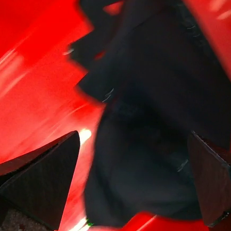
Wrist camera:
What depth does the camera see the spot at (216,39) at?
21.3 centimetres
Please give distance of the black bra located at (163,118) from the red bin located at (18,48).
17.7 centimetres
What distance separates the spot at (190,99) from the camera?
22.3 centimetres
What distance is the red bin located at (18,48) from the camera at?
24.2 centimetres
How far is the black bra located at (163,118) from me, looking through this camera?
22.8 centimetres
